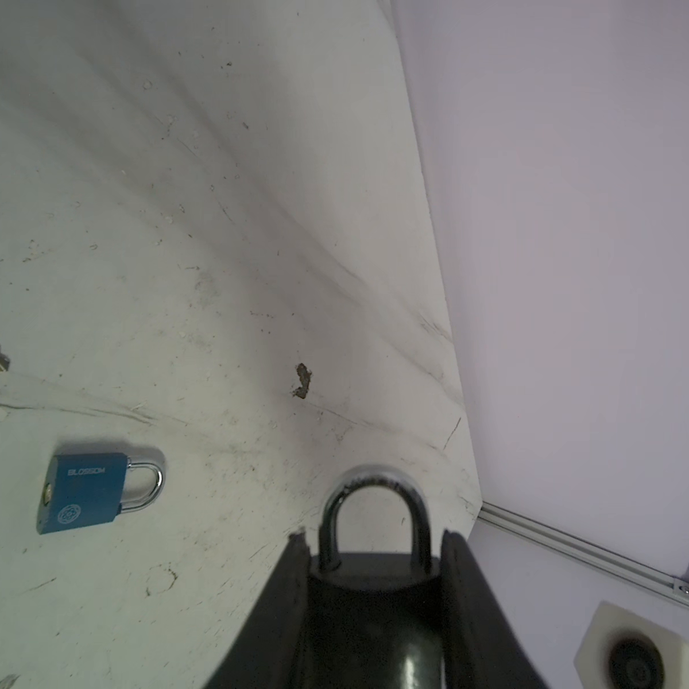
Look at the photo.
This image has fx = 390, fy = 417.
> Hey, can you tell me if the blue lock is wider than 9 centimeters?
No.
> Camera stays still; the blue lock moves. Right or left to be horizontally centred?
Right.
